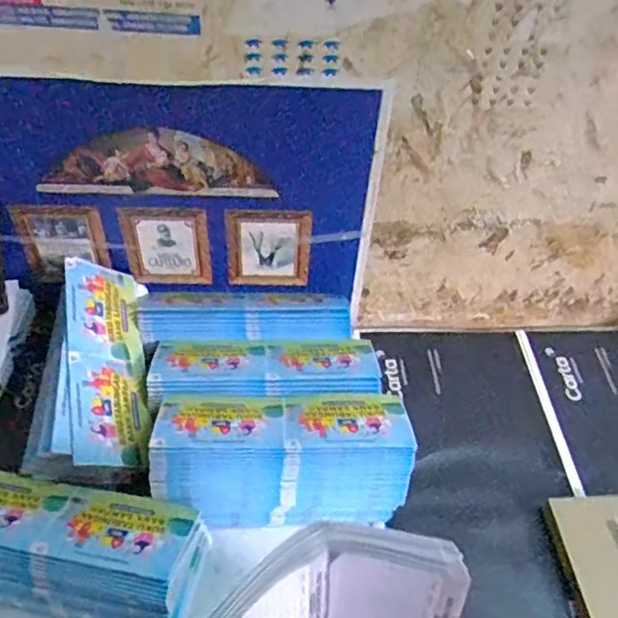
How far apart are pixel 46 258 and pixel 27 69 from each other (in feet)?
0.99

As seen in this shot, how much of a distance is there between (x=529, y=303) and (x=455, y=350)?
153mm

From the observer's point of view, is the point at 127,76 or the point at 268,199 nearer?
the point at 127,76

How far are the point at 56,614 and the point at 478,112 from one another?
0.78 meters

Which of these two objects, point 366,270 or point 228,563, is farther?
point 366,270

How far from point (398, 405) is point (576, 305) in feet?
1.51

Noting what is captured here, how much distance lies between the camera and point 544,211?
873 millimetres

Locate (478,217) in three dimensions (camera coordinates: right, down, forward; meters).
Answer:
(0.249, -0.135, 0.877)

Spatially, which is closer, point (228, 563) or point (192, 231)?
point (228, 563)

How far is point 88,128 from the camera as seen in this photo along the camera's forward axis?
0.76 meters

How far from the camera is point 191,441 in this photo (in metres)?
0.69

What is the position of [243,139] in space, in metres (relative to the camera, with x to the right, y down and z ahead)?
(-0.084, -0.218, 0.769)

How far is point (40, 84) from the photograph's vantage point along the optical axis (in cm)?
72.3

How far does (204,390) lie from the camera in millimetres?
774

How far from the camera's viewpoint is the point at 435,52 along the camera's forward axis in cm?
69.6

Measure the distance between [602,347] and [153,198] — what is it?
2.478 feet

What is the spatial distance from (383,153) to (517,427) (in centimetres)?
45.9

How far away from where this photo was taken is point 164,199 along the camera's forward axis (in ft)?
2.75

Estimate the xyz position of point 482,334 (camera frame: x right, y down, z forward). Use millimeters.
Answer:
(297, 43, 1019)

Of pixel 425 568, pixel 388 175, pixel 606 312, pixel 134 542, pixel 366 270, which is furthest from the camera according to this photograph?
pixel 606 312

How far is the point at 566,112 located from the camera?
0.77 m

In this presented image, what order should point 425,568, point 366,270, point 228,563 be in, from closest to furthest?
1. point 425,568
2. point 228,563
3. point 366,270

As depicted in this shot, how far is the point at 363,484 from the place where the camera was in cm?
72.0
